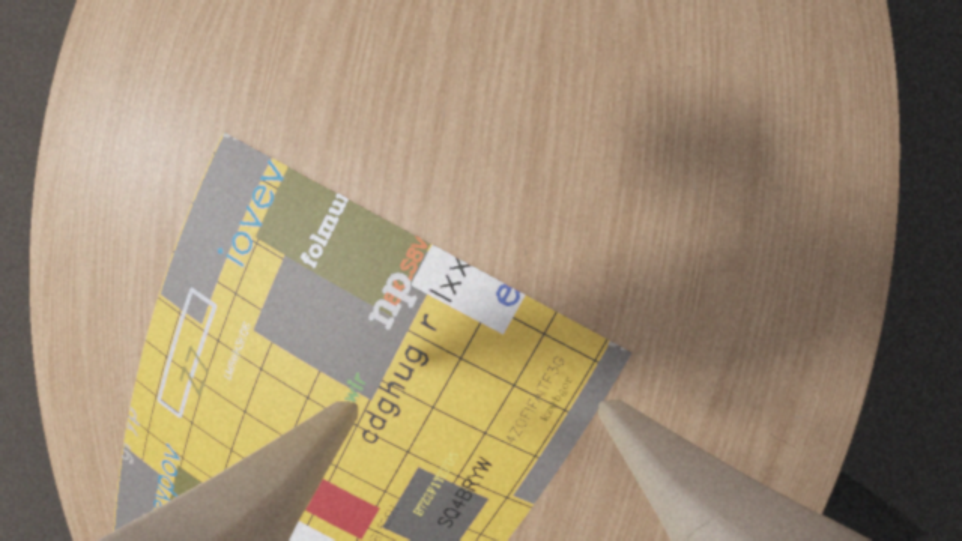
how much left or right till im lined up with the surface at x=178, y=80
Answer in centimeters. left: 14.6 cm
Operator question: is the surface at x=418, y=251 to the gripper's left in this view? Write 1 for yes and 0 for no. 1
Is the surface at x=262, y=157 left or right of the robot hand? left
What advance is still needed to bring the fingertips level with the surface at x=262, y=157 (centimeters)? 4.8 cm
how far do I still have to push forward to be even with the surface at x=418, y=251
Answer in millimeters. 48 mm
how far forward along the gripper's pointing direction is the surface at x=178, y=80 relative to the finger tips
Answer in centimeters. 5.0 cm
